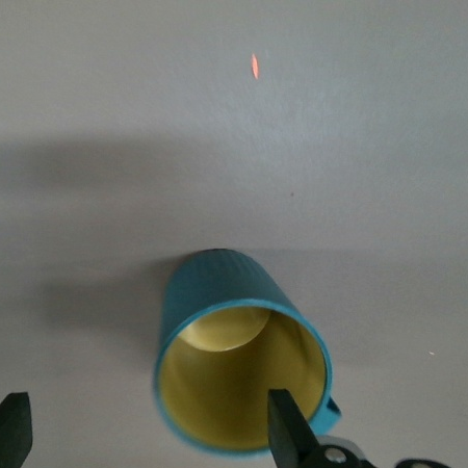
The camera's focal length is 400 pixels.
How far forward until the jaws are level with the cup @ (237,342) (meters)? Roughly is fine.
About 0.12 m

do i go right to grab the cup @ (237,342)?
Yes

